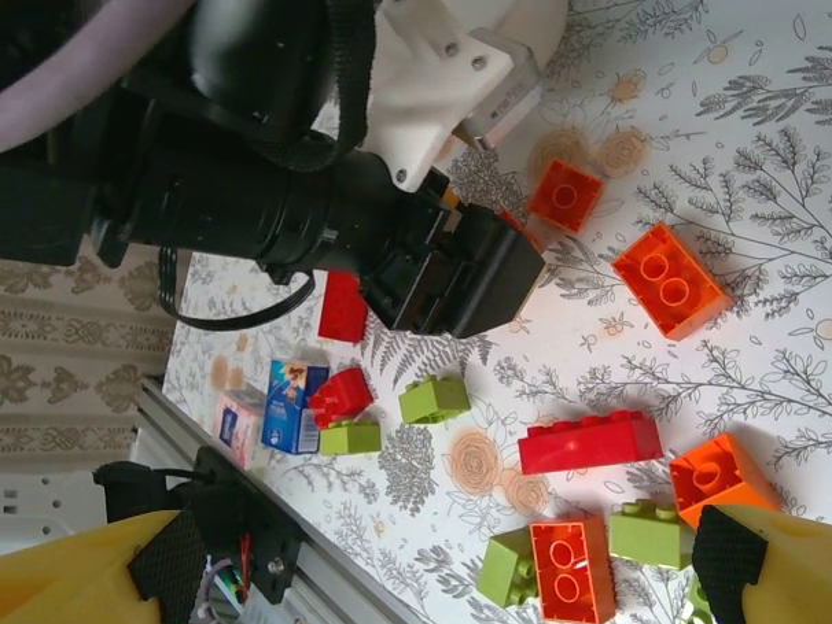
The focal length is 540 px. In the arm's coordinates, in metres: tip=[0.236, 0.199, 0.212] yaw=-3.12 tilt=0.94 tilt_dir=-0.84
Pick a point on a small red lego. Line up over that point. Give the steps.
Small red lego: at (624, 438)
Spot straight below the gripper: (731, 478)
Offset right in the picture ≈ -0.041 m
Offset up in the picture ≈ 0.017 m
Picture right, in the arm's axes = (cos(yaw), sin(yaw)) = (cos(-3.12), sin(-3.12)) = (-1.000, -0.022)
Picture up, in the arm's axes = (-sin(yaw), cos(yaw)) = (0.022, -1.000)
Move = offset right · picture right + offset up · picture up = -0.041 · (-1.000, -0.022) + 0.017 · (0.022, -1.000) = (0.041, -0.016) m
Goal = tip + move = (0.236, 0.199) + (0.041, -0.016) = (0.277, 0.183) m
Length of the move = √(0.041² + (-0.016)²) = 0.044 m
Lined up before the move (within 0.02 m)? 0.044 ≥ 0.02, so no
